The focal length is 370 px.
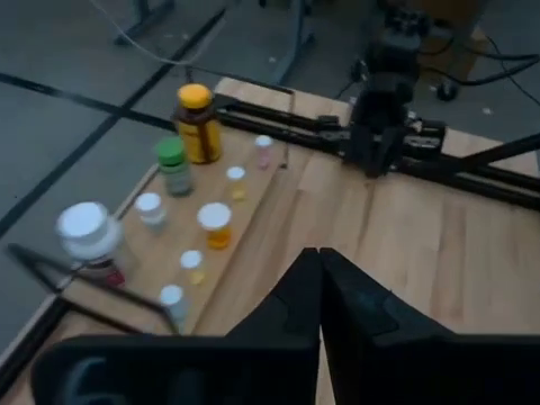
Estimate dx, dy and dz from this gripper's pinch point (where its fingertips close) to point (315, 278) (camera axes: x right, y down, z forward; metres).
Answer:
(-0.005, -0.003, -0.025)

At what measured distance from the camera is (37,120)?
2131 millimetres

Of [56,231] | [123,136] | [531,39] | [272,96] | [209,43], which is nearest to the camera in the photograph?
[272,96]

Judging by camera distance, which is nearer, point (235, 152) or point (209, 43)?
point (235, 152)

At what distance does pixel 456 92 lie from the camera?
7.929 ft

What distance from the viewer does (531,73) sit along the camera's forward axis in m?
2.632

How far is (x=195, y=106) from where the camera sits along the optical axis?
601 millimetres

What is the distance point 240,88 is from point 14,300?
126.4 cm

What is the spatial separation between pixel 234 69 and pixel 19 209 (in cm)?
154.8

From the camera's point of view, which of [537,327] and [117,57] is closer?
[537,327]

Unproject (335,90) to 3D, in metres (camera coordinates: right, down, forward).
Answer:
(0.431, -0.727, 2.355)

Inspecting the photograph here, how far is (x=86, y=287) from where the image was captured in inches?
20.97

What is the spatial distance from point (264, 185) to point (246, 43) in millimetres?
2402

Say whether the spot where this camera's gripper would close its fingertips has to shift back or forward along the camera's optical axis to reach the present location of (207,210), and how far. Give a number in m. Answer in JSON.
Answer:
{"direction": "forward", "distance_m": 0.431}

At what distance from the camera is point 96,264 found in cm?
47.4

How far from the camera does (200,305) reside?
1.706 ft

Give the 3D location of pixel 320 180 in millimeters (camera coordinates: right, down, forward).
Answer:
(101, -44, 729)

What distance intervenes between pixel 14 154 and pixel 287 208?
6.181 ft

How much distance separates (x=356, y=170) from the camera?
749mm

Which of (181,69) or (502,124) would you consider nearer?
(502,124)

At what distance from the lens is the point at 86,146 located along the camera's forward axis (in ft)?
6.576

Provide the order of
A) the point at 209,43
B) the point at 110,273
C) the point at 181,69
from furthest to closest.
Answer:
the point at 209,43 → the point at 181,69 → the point at 110,273

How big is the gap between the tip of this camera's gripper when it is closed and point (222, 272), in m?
0.460

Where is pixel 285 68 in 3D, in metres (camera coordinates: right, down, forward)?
(0.102, -0.875, 2.375)

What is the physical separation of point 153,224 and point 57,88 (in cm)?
225.7

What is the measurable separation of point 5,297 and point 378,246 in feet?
4.960

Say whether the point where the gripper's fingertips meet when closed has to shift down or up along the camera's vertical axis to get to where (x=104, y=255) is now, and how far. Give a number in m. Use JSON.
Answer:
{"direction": "down", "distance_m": 0.047}
